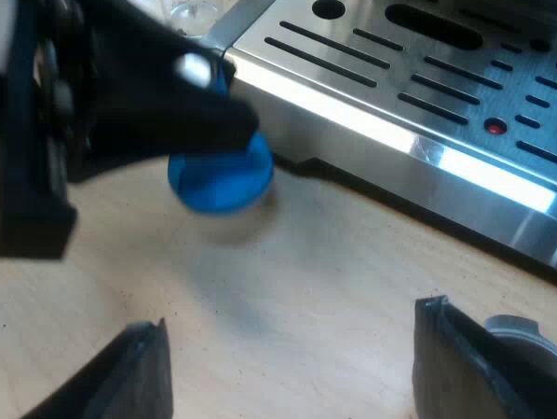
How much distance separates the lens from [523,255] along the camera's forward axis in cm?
28.8

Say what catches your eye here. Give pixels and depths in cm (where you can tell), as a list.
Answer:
- round metal holder [529, 342]: 20.3 cm
- clear measuring glass [194, 7]

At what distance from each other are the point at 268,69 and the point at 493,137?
4.60 inches

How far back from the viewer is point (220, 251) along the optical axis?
302mm

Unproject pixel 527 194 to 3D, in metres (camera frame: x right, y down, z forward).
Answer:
(0.112, -0.007, 0.257)

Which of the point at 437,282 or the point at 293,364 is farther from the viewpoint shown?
the point at 437,282

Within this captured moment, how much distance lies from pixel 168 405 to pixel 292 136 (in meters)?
0.199

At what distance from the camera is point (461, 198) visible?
10.65 inches

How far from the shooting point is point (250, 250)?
0.302m

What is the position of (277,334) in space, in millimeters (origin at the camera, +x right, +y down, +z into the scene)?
(-1, 61, 276)

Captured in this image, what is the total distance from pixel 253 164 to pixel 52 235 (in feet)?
0.387

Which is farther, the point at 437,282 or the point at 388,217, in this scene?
the point at 388,217

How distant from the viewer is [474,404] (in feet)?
0.287

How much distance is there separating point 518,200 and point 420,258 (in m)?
0.061

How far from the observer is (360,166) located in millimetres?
290

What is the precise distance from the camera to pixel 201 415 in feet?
0.835

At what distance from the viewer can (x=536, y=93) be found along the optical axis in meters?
0.287
